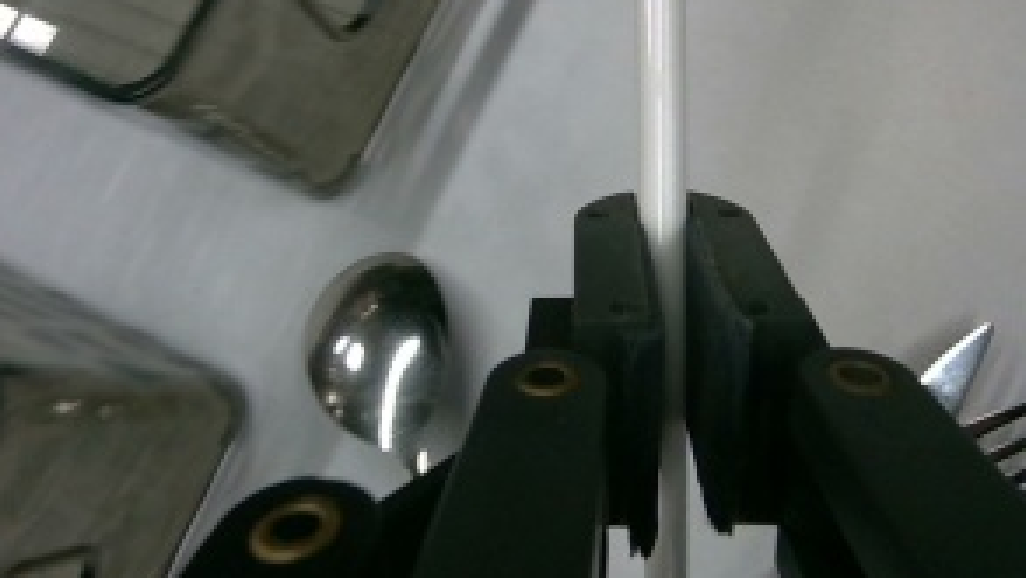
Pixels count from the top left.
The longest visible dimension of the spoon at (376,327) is 0.046 meters.
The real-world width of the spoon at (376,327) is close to 0.033 meters.
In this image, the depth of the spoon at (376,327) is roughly 0.187 meters.
